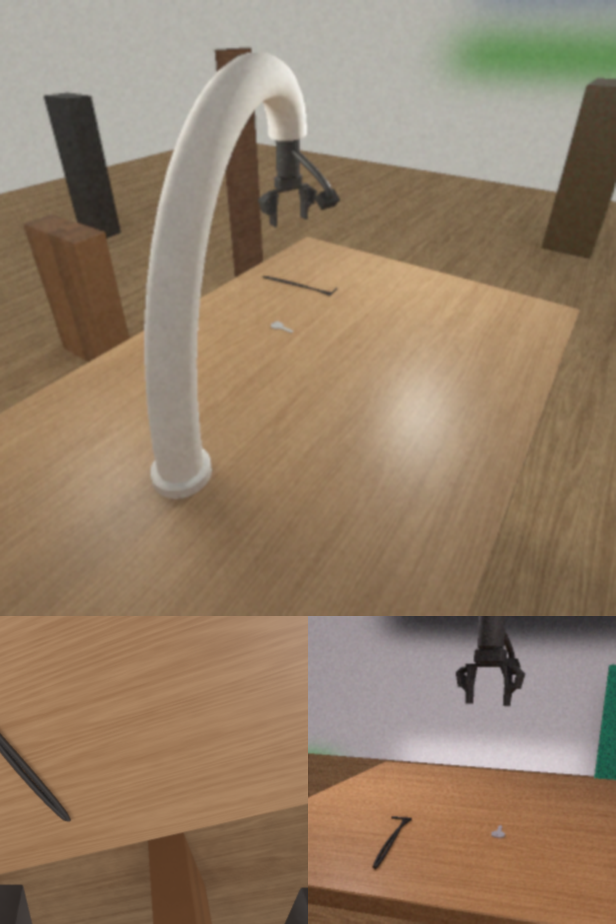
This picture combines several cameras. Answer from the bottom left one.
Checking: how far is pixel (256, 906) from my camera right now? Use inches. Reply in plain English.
The distance between the lens and pixel (256, 906) is 84.1 in.
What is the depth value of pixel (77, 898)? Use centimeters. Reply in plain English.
The camera is separated from pixel (77, 898) by 203.2 cm.
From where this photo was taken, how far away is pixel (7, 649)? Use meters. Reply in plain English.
The range from the camera to pixel (7, 649) is 0.327 m.
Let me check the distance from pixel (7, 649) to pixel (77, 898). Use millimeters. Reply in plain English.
The 3D distance between pixel (7, 649) and pixel (77, 898) comes to 1850 mm.
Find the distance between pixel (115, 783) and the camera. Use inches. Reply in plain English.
Pixel (115, 783) appears at a camera distance of 16.6 in.
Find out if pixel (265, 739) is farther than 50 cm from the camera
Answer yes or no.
No
